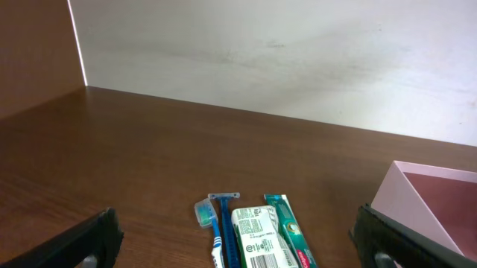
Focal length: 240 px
Sideways, where's the toothbrush at (206, 214) compared to the fingertips? No need to be exact. -> 41 mm left
Please estimate how far the toothbrush at (206, 214) lies ahead of the gripper tips along its pointing axis. No need to be exact. -> 164 mm
